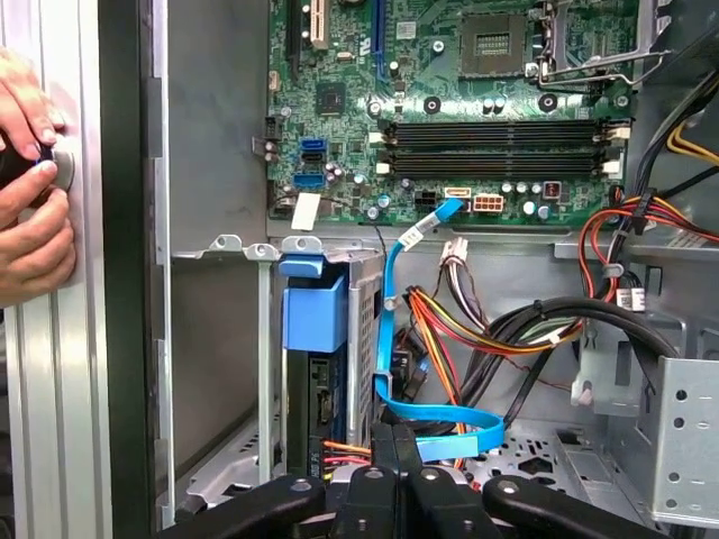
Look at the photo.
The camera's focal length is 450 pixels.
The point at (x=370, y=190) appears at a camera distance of 31.6 cm.
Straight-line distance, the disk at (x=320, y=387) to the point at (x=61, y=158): 34.1 cm.
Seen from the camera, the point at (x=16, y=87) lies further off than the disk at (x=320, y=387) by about 15.0 cm.
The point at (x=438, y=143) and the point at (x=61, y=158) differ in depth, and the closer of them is the point at (x=438, y=143).
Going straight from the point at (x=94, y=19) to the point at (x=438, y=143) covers 31.1 cm.
